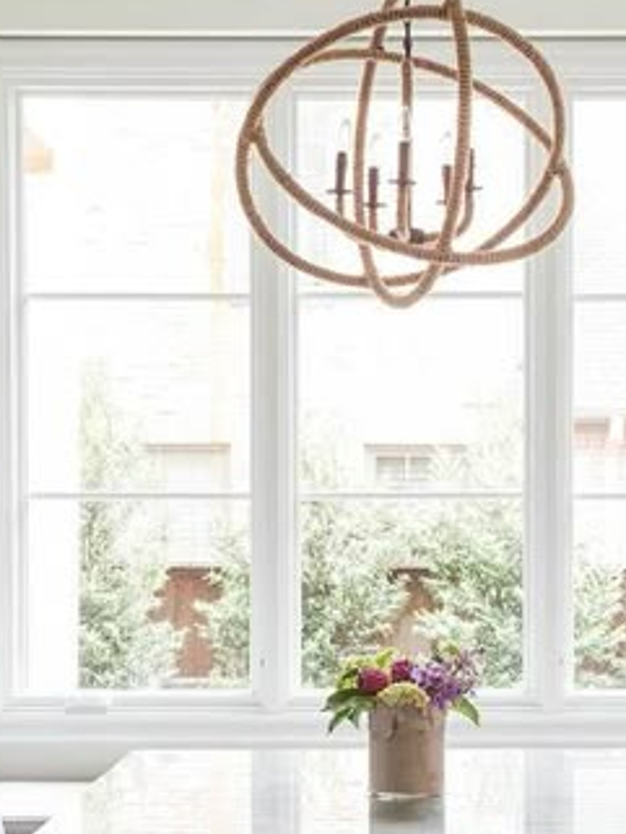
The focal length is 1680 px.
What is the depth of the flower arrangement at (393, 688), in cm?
352.1
